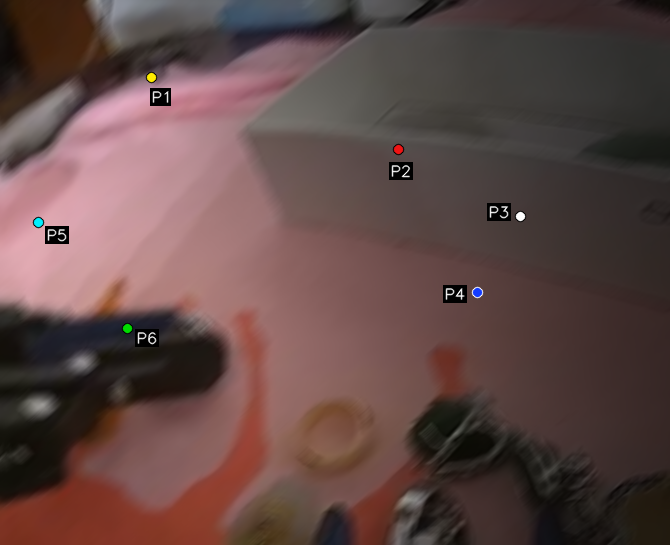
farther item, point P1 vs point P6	Point P1
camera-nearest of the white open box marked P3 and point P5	The white open box marked P3
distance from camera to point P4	7 inches
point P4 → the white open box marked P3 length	1 inch
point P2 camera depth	7 inches
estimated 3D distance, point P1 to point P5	6 inches
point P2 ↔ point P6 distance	4 inches
